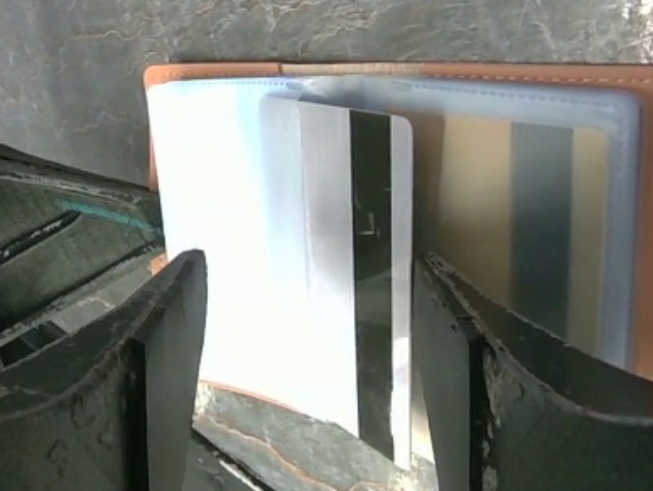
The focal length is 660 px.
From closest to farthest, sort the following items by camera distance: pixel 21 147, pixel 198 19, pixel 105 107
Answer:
pixel 198 19 < pixel 105 107 < pixel 21 147

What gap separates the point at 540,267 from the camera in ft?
0.439

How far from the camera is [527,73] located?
0.129 metres

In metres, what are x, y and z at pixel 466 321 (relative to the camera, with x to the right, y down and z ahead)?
(0.022, 0.012, 0.105)

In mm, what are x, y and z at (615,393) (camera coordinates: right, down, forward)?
(32, 16, 75)

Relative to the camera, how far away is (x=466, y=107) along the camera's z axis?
13.3 centimetres

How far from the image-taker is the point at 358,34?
0.156 metres

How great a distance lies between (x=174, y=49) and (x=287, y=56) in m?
0.053

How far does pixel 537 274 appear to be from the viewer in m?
0.135

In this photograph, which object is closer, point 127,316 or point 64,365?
point 64,365

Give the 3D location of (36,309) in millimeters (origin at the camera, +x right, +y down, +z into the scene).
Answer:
(-93, 20, 212)

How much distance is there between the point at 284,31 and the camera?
173 millimetres

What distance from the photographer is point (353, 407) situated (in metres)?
0.174

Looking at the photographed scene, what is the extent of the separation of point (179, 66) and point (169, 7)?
0.019 meters

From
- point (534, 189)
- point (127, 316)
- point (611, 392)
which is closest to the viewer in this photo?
point (611, 392)

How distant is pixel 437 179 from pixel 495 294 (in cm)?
2.7

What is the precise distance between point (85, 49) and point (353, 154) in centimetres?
15.3

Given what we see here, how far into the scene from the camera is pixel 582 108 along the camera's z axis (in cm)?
11.9

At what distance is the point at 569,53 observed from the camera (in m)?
0.123

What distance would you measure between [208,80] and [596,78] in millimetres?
103

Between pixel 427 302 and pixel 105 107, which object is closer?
pixel 427 302

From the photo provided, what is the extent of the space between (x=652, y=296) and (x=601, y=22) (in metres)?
0.051

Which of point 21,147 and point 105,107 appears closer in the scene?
point 105,107
